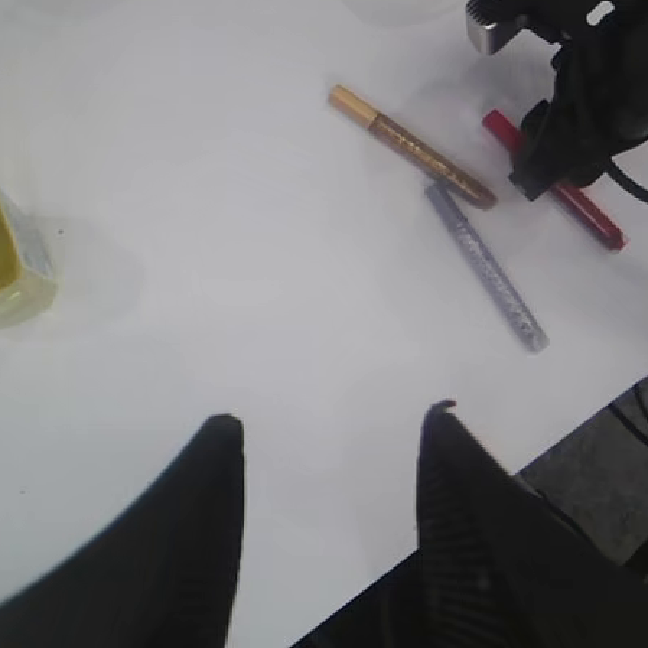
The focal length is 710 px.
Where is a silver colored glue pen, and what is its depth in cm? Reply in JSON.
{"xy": [478, 254], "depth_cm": 46.0}
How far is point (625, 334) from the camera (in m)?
0.488
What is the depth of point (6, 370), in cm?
40.1
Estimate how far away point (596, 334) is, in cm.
48.3
